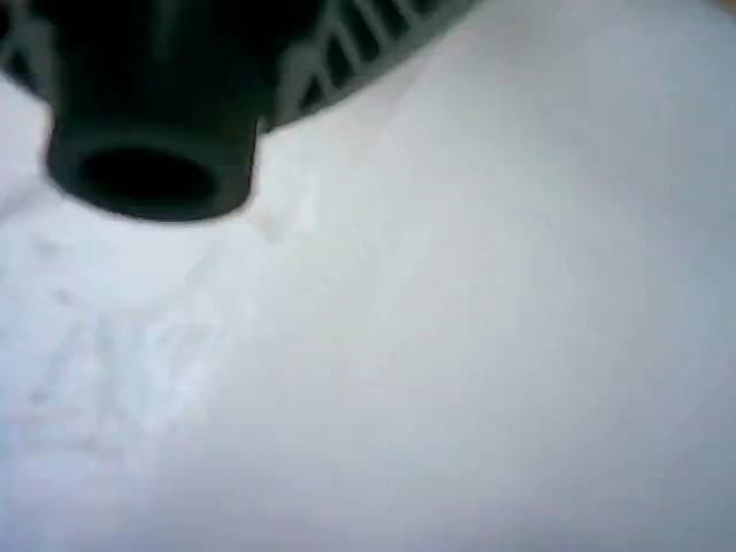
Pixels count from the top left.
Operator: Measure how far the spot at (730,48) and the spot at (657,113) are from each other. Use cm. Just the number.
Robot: 2.9
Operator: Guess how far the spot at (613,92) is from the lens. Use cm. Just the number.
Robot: 18.0
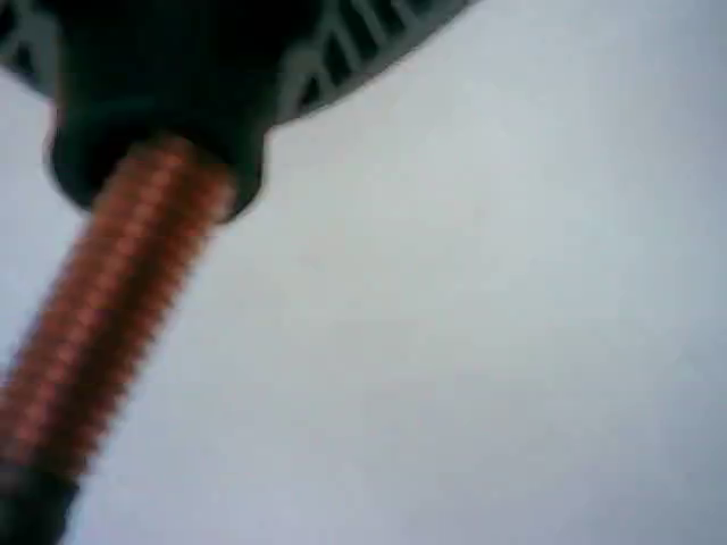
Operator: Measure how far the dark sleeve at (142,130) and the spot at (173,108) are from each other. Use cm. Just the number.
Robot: 0.4
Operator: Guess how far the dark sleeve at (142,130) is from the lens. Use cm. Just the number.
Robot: 5.6
